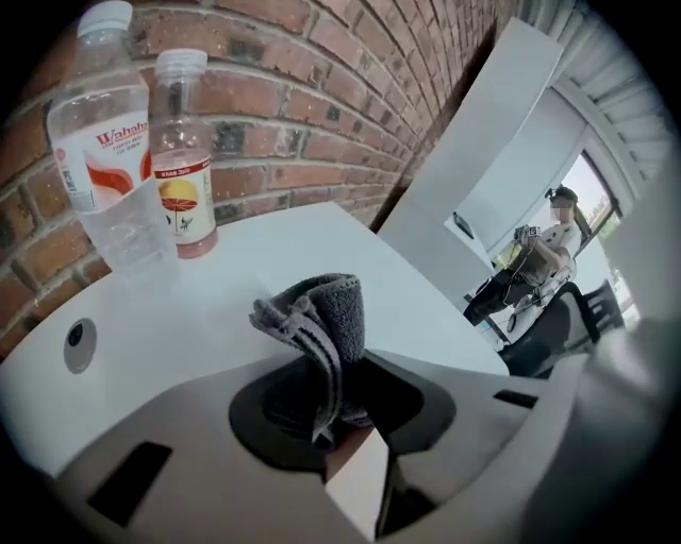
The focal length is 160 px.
z offset the surface at x=277, y=138 from the surface at x=291, y=354 = 4.5 centimeters
the cloth at x=319, y=313 to the surface at x=277, y=138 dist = 25.7 centimeters
the cloth at x=319, y=313 depth (from camera) = 8.4 centimeters
the surface at x=354, y=354 or the surface at x=246, y=234 farther away = the surface at x=246, y=234
